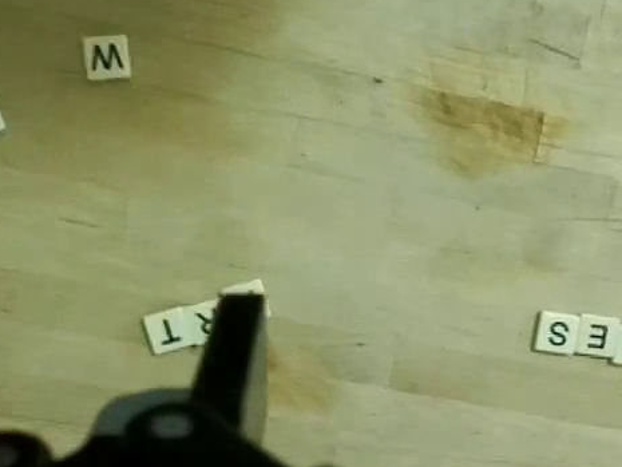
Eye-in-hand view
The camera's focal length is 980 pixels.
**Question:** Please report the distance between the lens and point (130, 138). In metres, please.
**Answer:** The camera is 0.444 meters from point (130, 138).

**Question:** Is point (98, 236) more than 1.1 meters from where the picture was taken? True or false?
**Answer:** False.

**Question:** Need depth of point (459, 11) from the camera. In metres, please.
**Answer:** Roughly 0.438 meters.

